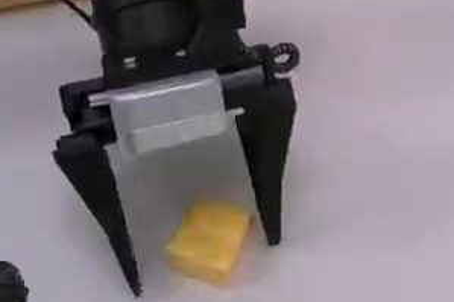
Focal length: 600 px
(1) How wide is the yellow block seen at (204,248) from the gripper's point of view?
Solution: around 1.3 in
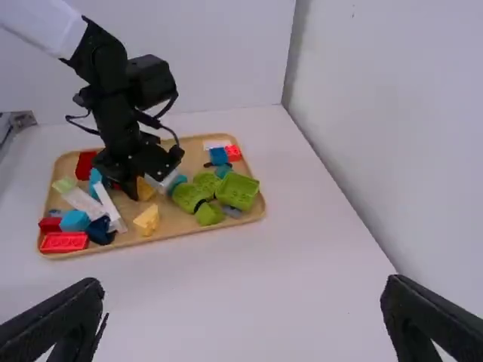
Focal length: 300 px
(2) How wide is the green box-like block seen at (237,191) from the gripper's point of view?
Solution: around 2.6 in
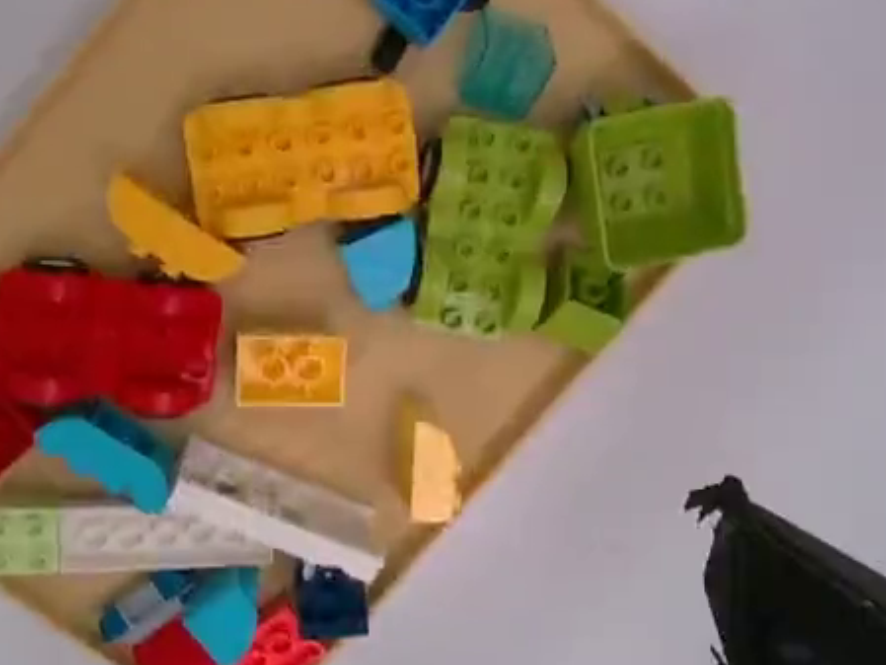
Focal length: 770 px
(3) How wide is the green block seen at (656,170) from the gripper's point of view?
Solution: around 2.7 in
